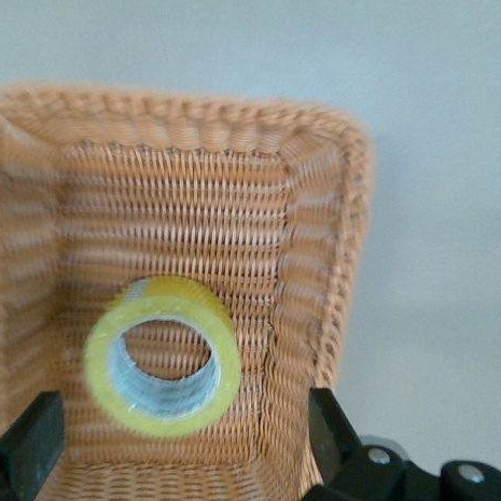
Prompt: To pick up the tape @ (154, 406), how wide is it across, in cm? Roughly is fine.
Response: I'd say 10 centimeters.

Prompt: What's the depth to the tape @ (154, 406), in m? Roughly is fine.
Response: It's about 0.31 meters away.

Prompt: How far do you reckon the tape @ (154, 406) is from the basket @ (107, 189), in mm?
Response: Best guess: 165 millimeters.

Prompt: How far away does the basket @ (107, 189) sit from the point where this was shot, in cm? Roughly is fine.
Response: 30 centimeters.

